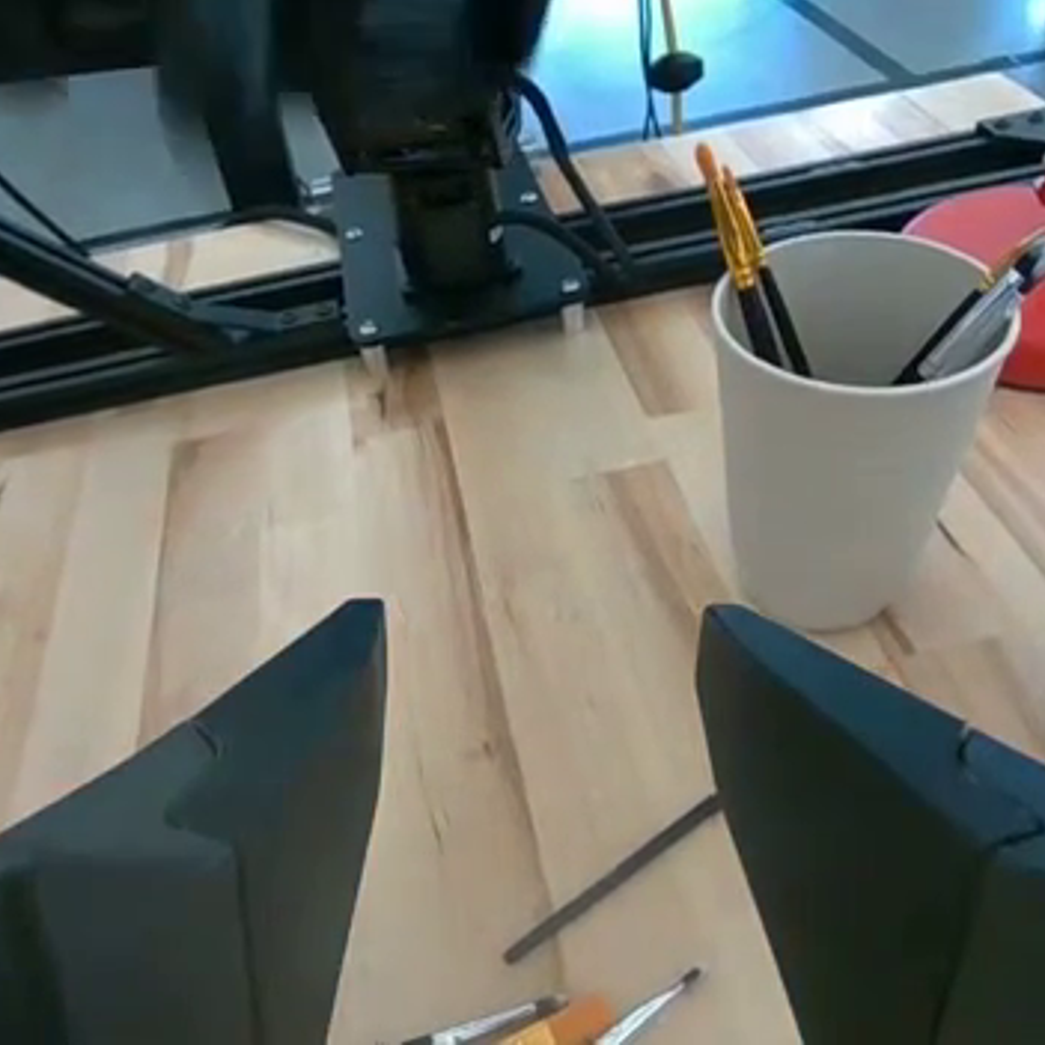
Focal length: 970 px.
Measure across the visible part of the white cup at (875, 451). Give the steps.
True size ≈ 12.7 cm
Endpoints: (860, 234), (887, 602)
Size in the image = sqrt((887 - 860)^2 + (602 - 234)^2) = 369 px
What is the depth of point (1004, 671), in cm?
33.0
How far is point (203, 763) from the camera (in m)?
0.069
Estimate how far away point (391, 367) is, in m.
0.512
